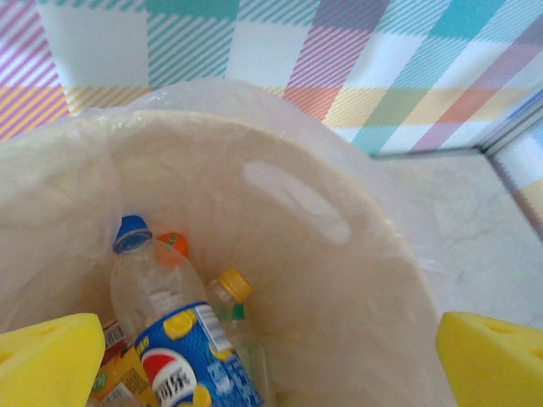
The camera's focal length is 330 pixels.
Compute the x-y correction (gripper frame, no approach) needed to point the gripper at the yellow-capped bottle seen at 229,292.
Left 3.3 centimetres, down 12.7 centimetres
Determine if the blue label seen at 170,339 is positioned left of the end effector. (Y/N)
Y
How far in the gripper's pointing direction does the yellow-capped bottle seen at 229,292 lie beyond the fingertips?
16.3 centimetres
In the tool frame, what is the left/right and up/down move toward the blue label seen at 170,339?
Left 6.1 centimetres, down 9.5 centimetres
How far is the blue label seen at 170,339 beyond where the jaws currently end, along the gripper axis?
8.2 centimetres
